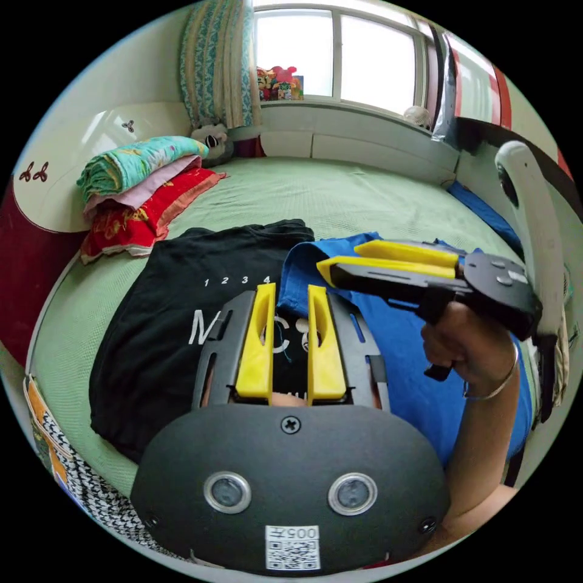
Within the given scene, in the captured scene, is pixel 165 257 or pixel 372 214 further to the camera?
pixel 372 214

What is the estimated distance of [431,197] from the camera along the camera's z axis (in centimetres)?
76.5

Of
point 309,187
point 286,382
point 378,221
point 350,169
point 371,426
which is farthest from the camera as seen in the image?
point 350,169

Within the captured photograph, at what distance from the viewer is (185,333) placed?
0.612 ft

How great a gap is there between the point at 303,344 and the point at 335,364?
13.5 centimetres

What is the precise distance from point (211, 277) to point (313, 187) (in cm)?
60.0

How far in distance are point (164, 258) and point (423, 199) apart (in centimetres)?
114.7

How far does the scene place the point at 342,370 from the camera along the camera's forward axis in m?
0.07

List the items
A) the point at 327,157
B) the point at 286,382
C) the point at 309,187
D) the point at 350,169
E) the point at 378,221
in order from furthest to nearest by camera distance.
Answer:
the point at 327,157 > the point at 350,169 > the point at 309,187 > the point at 378,221 > the point at 286,382

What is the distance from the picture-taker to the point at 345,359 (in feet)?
0.24

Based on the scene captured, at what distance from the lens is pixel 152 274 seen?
8.94 inches

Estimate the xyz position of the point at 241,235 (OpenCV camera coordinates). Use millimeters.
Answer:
(-98, -110, 296)

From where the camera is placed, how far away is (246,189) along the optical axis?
0.62 meters

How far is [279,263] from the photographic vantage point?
0.25 metres

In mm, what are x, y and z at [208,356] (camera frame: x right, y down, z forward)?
(-41, 29, 72)

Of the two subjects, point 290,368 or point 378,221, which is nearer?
point 290,368

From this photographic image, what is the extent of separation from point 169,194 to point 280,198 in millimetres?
436

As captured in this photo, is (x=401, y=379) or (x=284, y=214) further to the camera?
(x=284, y=214)

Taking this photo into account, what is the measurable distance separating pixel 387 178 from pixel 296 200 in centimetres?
82.7

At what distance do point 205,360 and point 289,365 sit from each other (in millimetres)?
134

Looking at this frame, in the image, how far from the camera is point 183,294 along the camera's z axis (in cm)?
21.9

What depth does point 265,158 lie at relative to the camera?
3.603 ft

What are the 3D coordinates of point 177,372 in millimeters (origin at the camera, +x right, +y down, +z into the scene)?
(-140, 92, 163)
